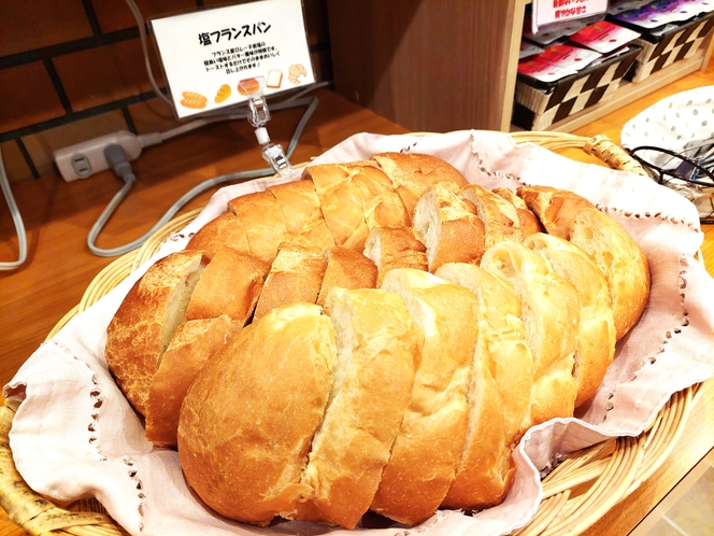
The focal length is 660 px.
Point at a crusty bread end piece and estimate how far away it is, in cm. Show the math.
Location: (150, 322)
Opposite edges: (122, 391), (184, 251)
Size in the image = √((184 − 122)² + (391 − 251)²) = 153 px
Real size ≈ 8.7 cm
Distance from the camera = focal length × real size ÷ size in the image = 660 × 8.7 ÷ 153 = 37.5 cm
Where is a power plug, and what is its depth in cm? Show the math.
Location: (95, 155)
Opposite edges: (57, 168), (140, 139)
Size in the image = √((140 − 57)² + (168 − 139)²) = 88 px
Real size ≈ 7.9 cm
Distance from the camera = focal length × real size ÷ size in the image = 660 × 7.9 ÷ 88 = 59.2 cm
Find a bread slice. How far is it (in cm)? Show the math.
Location: (431, 397)
Opposite edges: (412, 524), (444, 281)
Size in the image = √((444 − 412)² + (524 − 281)²) = 245 px
Real size ≈ 11.9 cm
Distance from the camera = focal length × real size ÷ size in the image = 660 × 11.9 ÷ 245 = 32.1 cm
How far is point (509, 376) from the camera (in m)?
0.332
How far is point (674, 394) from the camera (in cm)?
36.1
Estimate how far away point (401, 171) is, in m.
0.464
